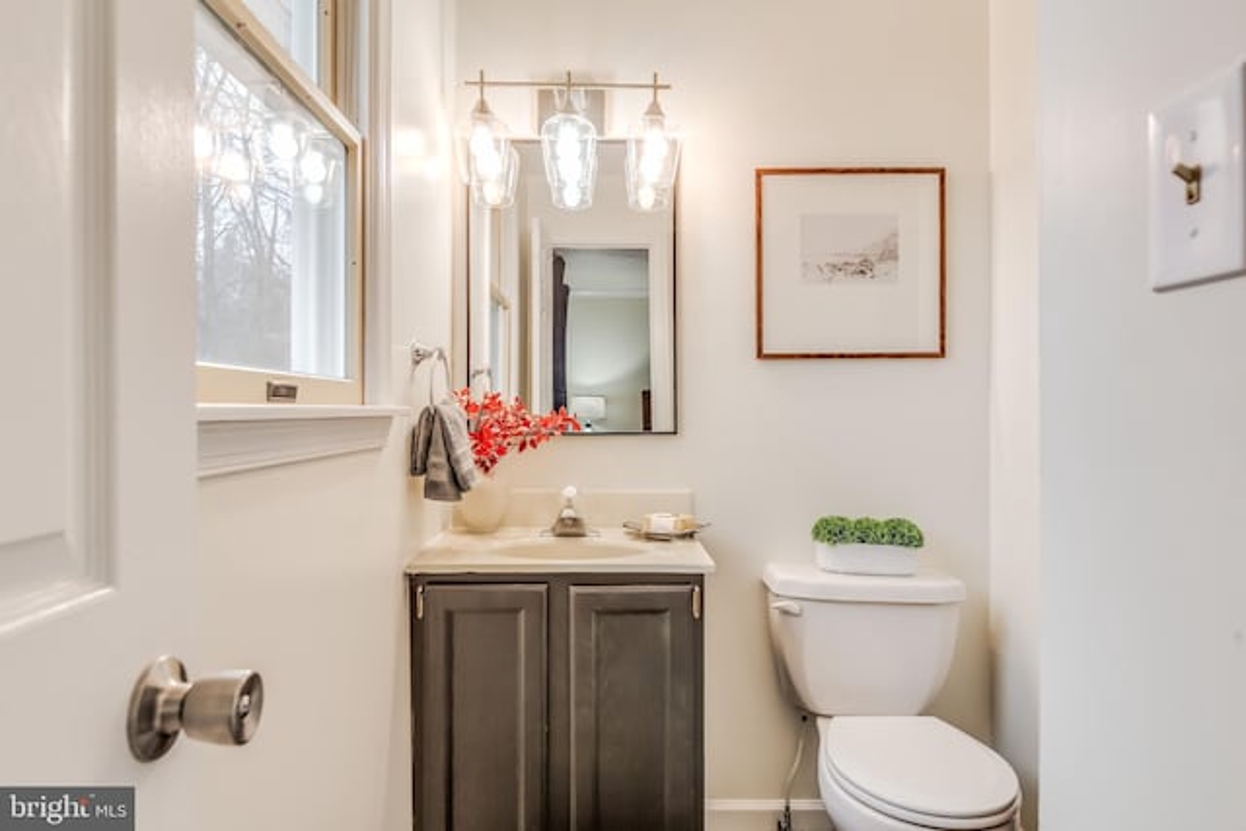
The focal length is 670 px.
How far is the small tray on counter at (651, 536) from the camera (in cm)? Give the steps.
Edge pixels: (622, 526), (710, 524)
Physical size ≈ 24.0 cm
Size in the image = √((710 − 622)² + (526 − 524)²) = 88 px
Distance from the camera = focal length × physical size / size in the image = 670 × 24.0 / 88 = 182.7 cm
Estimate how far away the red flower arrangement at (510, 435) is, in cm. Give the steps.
Edge pixels: (467, 430), (581, 430)
Physical size ≈ 30.2 cm
Size in the image = 581 − 467 = 114 px
Distance from the camera = focal length × physical size / size in the image = 670 × 30.2 / 114 = 177.5 cm
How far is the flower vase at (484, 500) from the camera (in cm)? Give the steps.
Edge pixels: (480, 474), (480, 534)
Physical size ≈ 16.3 cm
Size in the image = 534 − 474 = 60 px
Distance from the camera = focal length × physical size / size in the image = 670 × 16.3 / 60 = 182.0 cm
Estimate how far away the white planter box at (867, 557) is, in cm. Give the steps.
Edge pixels: (814, 556), (919, 562)
Physical size ≈ 27.5 cm
Size in the image = √((919 − 814)² + (562 − 556)²) = 105 px
Distance from the camera = focal length × physical size / size in the image = 670 × 27.5 / 105 = 175.5 cm
